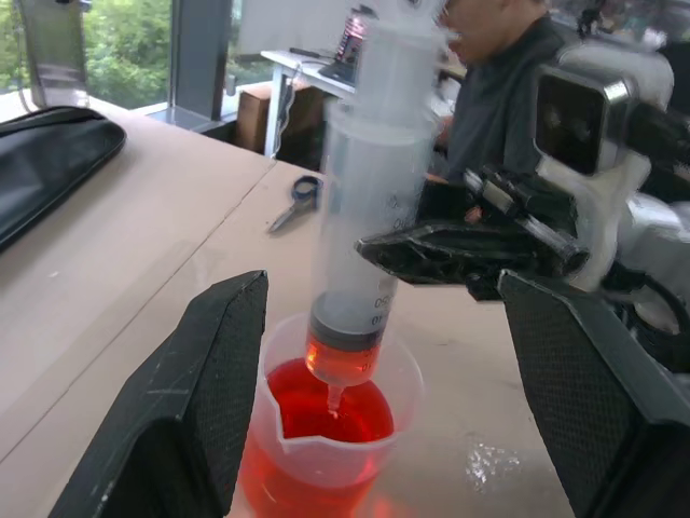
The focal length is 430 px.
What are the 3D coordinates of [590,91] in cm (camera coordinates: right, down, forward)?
(9.3, -6.7, 16.4)

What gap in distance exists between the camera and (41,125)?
421mm

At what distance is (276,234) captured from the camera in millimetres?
470

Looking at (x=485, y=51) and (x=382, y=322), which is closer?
(x=382, y=322)

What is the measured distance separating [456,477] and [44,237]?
0.379 m

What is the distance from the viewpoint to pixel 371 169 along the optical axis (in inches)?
6.14

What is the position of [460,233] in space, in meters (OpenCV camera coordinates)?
(0.045, -0.013, 0.172)

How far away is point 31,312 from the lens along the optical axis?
0.307 metres

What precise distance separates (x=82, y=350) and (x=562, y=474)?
0.314 meters

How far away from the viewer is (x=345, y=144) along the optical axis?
0.155 m

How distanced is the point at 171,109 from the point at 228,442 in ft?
3.793

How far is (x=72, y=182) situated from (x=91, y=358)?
205 millimetres

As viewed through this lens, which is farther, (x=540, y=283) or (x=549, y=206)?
(x=549, y=206)

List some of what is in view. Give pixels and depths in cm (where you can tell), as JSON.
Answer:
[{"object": "person", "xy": [496, 87], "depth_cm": 87.0}, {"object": "red liquid", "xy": [320, 405]}]

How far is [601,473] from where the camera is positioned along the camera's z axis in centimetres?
6.4

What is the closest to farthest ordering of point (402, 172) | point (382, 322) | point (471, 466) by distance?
point (402, 172) → point (382, 322) → point (471, 466)

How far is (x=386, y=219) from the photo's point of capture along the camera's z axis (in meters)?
0.167

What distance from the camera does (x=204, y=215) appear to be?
45.6 centimetres
